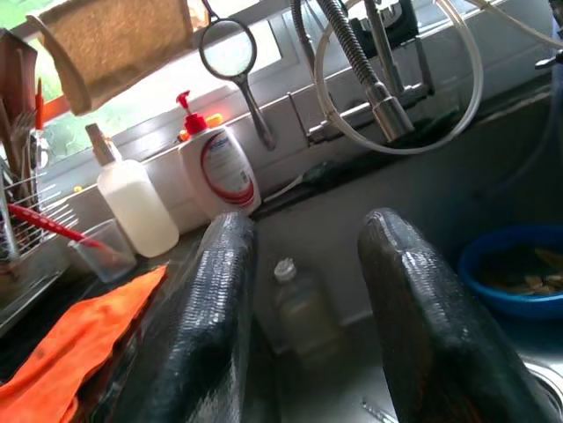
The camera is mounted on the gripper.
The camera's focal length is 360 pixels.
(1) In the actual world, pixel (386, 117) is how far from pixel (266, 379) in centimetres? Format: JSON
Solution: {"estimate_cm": 35.7}
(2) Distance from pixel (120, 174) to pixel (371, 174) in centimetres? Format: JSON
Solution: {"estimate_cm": 34.5}
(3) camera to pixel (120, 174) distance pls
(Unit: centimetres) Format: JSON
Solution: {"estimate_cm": 47.4}
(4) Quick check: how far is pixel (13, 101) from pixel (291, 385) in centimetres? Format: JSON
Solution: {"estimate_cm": 51.9}
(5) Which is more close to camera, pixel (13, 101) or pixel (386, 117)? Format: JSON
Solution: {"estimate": "pixel (386, 117)"}
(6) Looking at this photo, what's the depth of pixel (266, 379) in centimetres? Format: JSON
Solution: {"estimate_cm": 44.8}
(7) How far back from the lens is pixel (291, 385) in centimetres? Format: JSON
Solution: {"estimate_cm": 47.6}
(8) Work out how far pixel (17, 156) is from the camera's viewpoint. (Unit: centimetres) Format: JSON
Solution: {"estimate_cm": 43.6}
